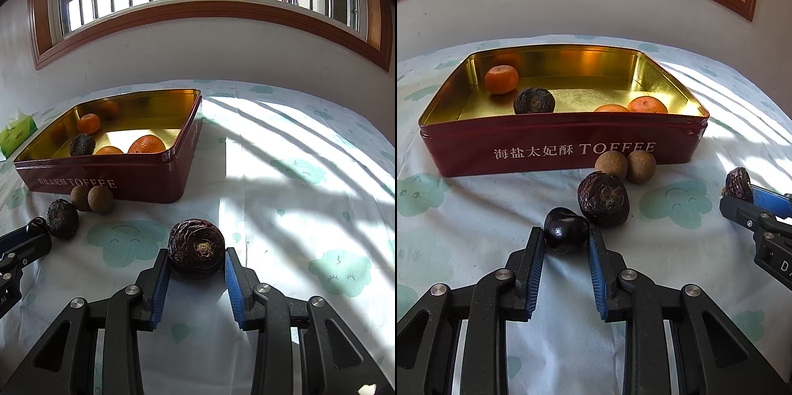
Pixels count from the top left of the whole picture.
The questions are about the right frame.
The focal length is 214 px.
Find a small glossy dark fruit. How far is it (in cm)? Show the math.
Location: (564, 229)
Opposite edges: (544, 221), (584, 242)
Span in the image = √((584 - 544)² + (242 - 221)²) = 45 px
Real span ≈ 2.5 cm
Distance from the camera = focal length · real span / span in the image = 214 · 2.5 / 45 = 11.9 cm
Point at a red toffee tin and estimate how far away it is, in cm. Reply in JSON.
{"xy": [564, 148], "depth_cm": 15.0}
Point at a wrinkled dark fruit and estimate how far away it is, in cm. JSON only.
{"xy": [604, 200], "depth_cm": 12.4}
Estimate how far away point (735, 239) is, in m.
0.124
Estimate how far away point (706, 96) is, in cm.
28.5
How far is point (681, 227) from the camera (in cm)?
13.4
